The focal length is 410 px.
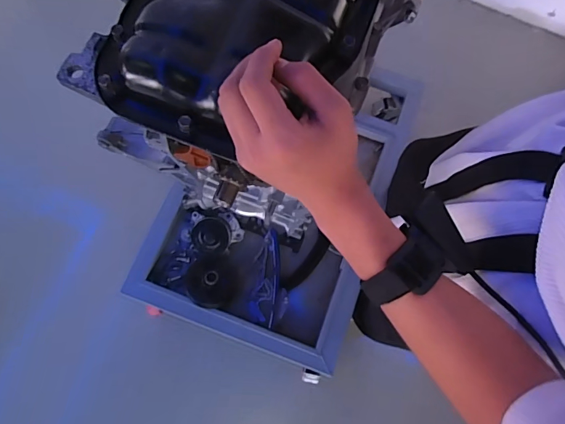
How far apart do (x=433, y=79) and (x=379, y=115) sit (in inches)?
20.12

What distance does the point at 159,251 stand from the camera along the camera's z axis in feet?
3.69

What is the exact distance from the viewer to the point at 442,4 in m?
1.59

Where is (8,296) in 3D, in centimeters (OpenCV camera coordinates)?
(-114.2, 35.1, 170.2)

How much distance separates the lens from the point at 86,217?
194.8cm

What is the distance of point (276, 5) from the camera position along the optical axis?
33.0cm

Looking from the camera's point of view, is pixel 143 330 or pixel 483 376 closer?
pixel 483 376

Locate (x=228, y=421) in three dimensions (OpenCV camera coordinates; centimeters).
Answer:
(-18.9, 73.9, 144.0)

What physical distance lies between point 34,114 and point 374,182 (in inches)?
60.43

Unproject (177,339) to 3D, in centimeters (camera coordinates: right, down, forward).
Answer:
(-46.8, 57.1, 182.1)

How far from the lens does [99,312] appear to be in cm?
184.0

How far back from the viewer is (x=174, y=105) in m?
0.33

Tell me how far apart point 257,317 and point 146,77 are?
85.1 centimetres

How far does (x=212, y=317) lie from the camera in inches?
42.76

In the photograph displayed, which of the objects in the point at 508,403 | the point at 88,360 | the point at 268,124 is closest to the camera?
the point at 268,124

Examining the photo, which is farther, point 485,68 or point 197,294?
point 485,68

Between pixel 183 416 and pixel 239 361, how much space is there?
362mm

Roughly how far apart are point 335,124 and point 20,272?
6.307 ft

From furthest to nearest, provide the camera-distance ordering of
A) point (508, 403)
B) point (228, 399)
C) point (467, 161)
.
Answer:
point (228, 399)
point (467, 161)
point (508, 403)

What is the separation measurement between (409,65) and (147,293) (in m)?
1.36

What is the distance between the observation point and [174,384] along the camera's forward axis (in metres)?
1.63

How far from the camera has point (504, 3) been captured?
1518mm

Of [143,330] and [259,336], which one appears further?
[143,330]
